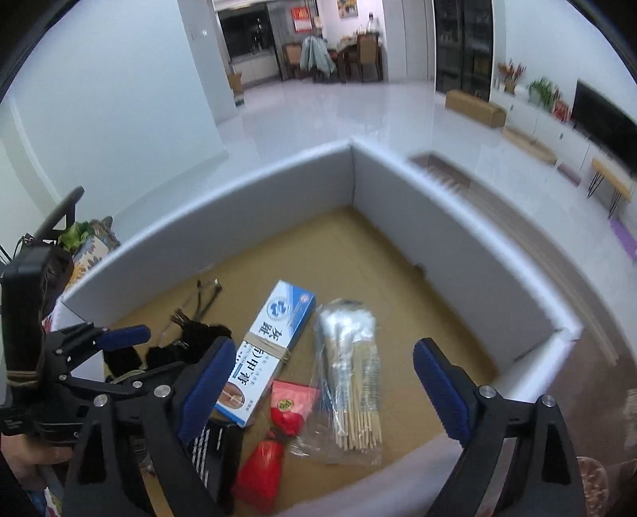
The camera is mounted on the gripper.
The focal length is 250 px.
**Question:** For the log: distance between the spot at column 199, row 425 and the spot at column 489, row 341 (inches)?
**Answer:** 9.0 inches

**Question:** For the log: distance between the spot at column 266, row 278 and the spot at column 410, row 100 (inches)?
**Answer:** 115.2 inches

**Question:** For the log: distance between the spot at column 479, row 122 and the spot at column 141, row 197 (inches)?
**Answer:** 118.5 inches

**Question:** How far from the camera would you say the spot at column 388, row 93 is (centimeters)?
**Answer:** 237.8 centimeters

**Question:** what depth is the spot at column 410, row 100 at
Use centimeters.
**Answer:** 215.8 centimeters

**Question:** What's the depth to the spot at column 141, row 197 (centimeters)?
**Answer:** 143.2 centimeters

